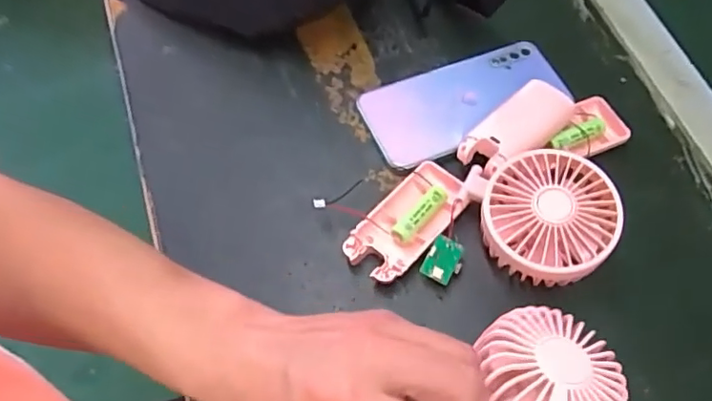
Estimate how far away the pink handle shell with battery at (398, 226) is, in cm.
38.2
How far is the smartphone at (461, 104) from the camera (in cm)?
43.3
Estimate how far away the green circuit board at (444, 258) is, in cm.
37.0
